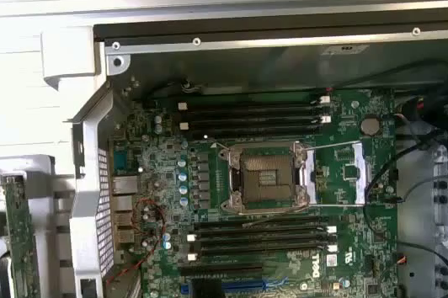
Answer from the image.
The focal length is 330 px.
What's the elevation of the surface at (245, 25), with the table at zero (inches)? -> 6 inches.
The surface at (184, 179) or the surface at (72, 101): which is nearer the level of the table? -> The surface at (184, 179).
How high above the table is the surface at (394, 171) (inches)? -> 0 inches.
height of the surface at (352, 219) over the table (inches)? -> 0 inches.
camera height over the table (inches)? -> 15 inches.
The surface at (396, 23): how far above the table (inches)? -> 5 inches.
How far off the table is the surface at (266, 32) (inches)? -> 6 inches.
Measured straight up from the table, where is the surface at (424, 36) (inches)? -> 5 inches.
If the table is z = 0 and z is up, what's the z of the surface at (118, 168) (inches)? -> 1 inch.
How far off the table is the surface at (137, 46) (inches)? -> 6 inches.
